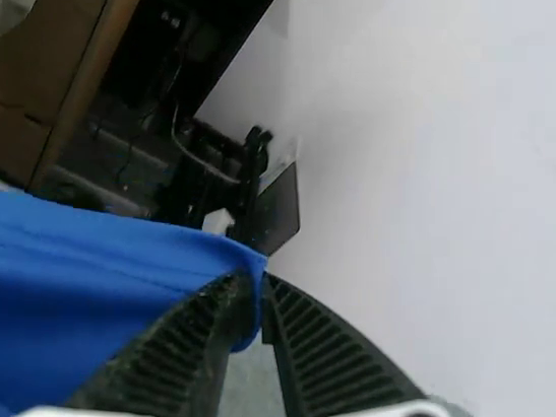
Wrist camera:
Of the spot at (275, 17) and the spot at (286, 257), the one farther from the camera is the spot at (275, 17).
The estimated depth of the spot at (480, 203) from the camera is 54.0 cm.
The spot at (456, 155) is at a depth of 59.1 cm.
Going straight from the spot at (416, 195) to the spot at (275, 17) covers 70.5 cm.
Of the spot at (416, 195) and the spot at (116, 385), the one in front from the camera's view is the spot at (116, 385).
The distance between the lens and the spot at (309, 250) is 79.4 cm.
